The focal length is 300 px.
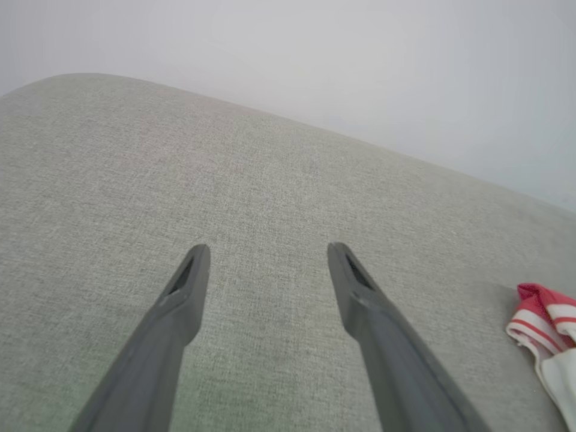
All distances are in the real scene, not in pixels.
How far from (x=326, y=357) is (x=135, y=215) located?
0.463 feet

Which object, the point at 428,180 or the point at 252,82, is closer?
the point at 428,180

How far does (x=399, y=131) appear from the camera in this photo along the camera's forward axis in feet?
1.757

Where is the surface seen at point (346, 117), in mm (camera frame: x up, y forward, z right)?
(173, 520, 102)

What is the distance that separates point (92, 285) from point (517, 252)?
32.3 centimetres

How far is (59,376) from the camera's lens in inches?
4.63

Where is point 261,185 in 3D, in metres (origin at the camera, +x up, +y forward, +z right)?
(0.025, 0.237, -0.021)

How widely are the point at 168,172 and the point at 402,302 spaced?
0.616 feet

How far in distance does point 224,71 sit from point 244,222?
1.205 feet

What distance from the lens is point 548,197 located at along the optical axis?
2.049ft

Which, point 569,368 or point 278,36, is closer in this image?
point 569,368

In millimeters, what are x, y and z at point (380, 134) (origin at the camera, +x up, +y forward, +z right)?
(148, 539, 166)

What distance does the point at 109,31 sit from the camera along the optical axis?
43.0cm

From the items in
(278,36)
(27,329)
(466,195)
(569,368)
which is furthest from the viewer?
(278,36)

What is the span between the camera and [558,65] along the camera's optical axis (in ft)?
1.495

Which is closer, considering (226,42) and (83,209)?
(83,209)

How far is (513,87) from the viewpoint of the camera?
1.583ft

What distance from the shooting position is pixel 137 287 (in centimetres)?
15.2

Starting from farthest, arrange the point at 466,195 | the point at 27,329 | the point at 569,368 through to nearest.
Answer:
the point at 466,195 → the point at 569,368 → the point at 27,329

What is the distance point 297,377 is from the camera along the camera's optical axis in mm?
144

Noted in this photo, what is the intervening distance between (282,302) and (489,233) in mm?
217

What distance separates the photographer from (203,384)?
13.1 cm

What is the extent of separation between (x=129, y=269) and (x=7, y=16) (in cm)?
54.8
